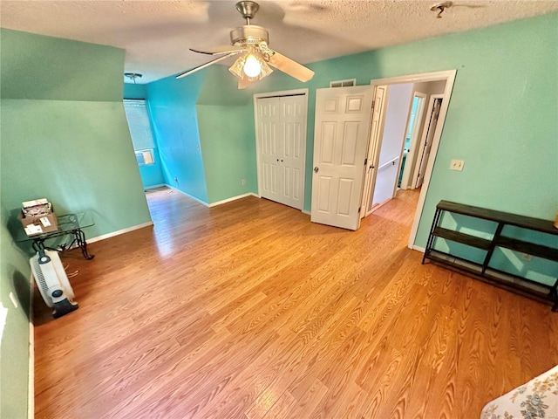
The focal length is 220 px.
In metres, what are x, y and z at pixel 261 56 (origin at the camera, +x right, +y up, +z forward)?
(-0.11, 0.96, 1.38)

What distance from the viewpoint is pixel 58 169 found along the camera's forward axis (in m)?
2.59

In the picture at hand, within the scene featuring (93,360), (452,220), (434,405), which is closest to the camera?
(434,405)

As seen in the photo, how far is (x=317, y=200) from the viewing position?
3.36 meters

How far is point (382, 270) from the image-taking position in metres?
2.38

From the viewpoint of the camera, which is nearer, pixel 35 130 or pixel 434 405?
pixel 434 405

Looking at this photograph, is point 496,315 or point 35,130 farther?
point 35,130

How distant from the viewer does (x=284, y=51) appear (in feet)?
8.13

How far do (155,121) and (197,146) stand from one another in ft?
5.83

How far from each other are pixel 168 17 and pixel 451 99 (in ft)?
8.23

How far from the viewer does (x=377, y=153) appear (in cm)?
319

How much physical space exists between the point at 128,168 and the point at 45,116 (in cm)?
93

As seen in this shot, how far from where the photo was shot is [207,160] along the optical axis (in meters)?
3.98

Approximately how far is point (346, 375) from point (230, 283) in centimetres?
126

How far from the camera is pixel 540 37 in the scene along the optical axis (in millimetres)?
1642

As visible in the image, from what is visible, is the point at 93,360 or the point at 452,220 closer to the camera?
the point at 93,360

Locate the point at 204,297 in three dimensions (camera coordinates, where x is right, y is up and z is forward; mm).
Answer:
(-694, -816, 2053)

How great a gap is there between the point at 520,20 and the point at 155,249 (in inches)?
161

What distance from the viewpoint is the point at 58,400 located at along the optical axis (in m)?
1.31

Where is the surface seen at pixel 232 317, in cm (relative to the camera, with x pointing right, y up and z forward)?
(-39, -90, 185)

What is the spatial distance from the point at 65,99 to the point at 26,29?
2.83ft

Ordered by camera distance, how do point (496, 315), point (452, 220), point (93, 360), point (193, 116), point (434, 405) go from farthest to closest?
point (193, 116) > point (452, 220) > point (496, 315) > point (93, 360) > point (434, 405)

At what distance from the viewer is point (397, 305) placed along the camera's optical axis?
194cm
